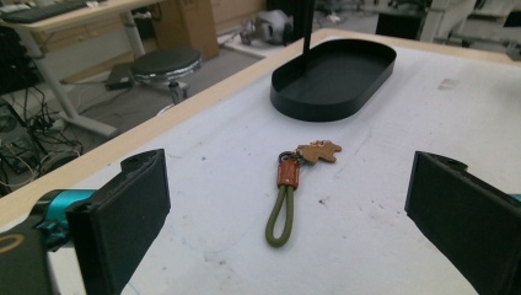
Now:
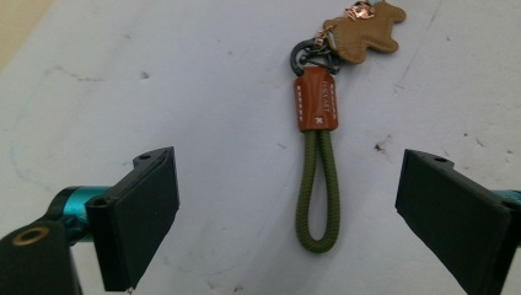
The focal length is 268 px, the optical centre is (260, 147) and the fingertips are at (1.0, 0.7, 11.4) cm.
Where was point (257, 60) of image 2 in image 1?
[262, 158]
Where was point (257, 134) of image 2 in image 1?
[254, 188]
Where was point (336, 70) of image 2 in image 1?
[301, 164]
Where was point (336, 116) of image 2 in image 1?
[297, 181]
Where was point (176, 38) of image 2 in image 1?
[224, 146]
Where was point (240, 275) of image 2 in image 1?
[225, 255]
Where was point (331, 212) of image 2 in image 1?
[286, 224]
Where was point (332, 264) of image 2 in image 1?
[284, 257]
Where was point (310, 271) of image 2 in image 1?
[269, 258]
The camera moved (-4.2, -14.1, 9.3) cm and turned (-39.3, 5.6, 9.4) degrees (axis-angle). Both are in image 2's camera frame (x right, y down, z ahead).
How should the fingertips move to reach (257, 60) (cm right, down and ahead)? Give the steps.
In image 1: (262, 158)
Lens distortion: small
Without the rotation = (262, 158) rotated by (39.3, -5.6, -9.4) degrees = (216, -52)
Parallax in y = -52 - 60 = -112 px
Pixels from centre = -52 - 147 = -199 px
Depth = (focal length * move down - pixels from centre * move ahead) / parallax = (268 * (-14.1) - (-199) * 9.3) / (-112) = (-3778.8 - (-1850.7)) / (-112) = -1928.1 / (-112) = 17.2 cm
Right of the camera = (x - centre x) * depth / focal length = (257 - 260) * 17.2 / 268 = -0.2 cm
Down from the camera = (y - centre y) * depth / focal length = (60 - 147) * 17.2 / 268 = -5.6 cm
Offset = (right, down, depth) - fingertips = (-0.2, -5.6, 17.2) - (1.0, 0.7, 11.4) = (-1.2, -6.3, 5.8) cm
Between the fingers? no
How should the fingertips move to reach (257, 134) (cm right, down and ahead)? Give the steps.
In image 1: (254, 188)
Lens distortion: small
Without the rotation = (254, 188) rotated by (39.3, -5.6, -9.4) degrees = (214, -8)
Parallax in y = -8 - 134 = -142 px
Pixels from centre = -8 - 147 = -155 px
Depth = (focal length * move down - pixels from centre * move ahead) / parallax = (268 * (-14.1) - (-155) * 9.3) / (-142) = (-3778.8 - (-1441.5)) / (-142) = -2337.3 / (-142) = 16.5 cm
Right of the camera = (x - centre x) * depth / focal length = (257 - 260) * 16.5 / 268 = -0.2 cm
Down from the camera = (y - centre y) * depth / focal length = (134 - 147) * 16.5 / 268 = -0.8 cm
Offset = (right, down, depth) - fingertips = (-0.2, -0.8, 16.5) - (1.0, 0.7, 11.4) = (-1.2, -1.5, 5.1) cm
Between the fingers? no
